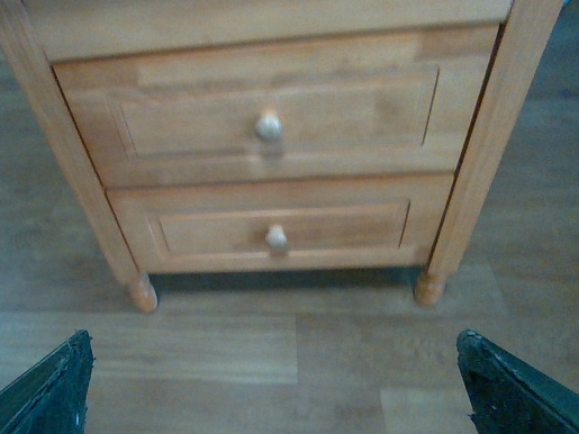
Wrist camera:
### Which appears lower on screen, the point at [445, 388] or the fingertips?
The point at [445, 388].

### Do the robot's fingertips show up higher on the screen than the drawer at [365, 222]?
No.

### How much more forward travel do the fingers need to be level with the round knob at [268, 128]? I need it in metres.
Around 0.333 m.

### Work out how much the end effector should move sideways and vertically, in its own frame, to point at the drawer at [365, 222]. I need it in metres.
Right: 0.146 m / down: 0.168 m.

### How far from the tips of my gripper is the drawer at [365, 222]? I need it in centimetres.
Around 44.0 cm.

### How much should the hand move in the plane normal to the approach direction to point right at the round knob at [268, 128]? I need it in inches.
Right: 1.0 in / down: 1.8 in.

